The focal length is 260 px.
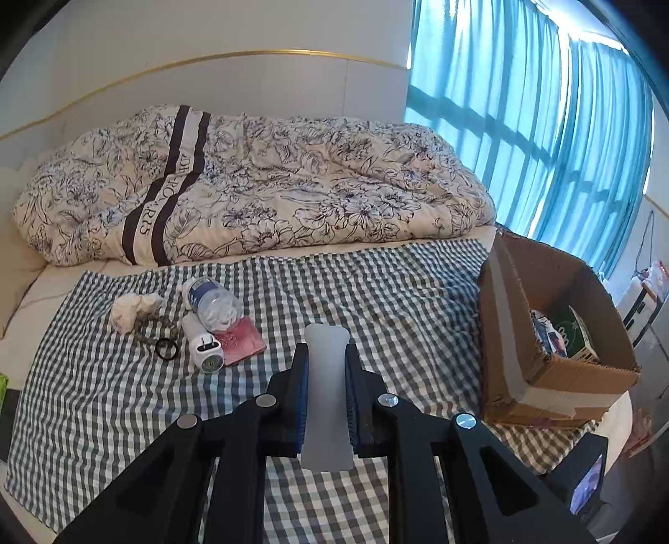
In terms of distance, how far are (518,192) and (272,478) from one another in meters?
2.352

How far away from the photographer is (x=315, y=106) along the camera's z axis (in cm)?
99.8

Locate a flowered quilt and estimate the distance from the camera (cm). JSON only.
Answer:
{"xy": [251, 180], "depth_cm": 68.9}

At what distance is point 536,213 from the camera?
5.556ft

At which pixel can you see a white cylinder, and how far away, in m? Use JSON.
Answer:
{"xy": [203, 350], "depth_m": 0.293}

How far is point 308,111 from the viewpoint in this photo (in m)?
1.011

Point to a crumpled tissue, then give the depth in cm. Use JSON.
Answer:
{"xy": [131, 312], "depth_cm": 32.9}

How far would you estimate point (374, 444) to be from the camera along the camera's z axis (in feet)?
0.202

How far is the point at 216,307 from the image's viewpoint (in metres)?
0.339

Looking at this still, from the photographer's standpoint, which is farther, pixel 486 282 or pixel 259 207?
pixel 259 207

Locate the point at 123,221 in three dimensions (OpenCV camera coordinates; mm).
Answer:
(-475, -154, 459)

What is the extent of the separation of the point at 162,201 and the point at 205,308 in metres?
0.411

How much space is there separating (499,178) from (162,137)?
2092mm

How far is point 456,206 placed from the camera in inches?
22.96

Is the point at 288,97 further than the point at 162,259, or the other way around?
the point at 288,97

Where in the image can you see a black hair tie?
(167,348)

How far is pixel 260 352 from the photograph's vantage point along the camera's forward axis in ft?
1.130

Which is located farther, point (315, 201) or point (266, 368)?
point (315, 201)

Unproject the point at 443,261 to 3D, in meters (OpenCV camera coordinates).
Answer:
(0.264, -0.056, 0.529)

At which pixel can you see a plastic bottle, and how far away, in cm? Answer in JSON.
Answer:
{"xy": [213, 304], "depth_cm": 33.7}

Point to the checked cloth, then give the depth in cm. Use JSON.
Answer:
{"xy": [396, 293], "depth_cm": 45.0}

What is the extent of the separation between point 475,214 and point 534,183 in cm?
178.8

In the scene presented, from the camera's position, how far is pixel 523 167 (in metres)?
1.423
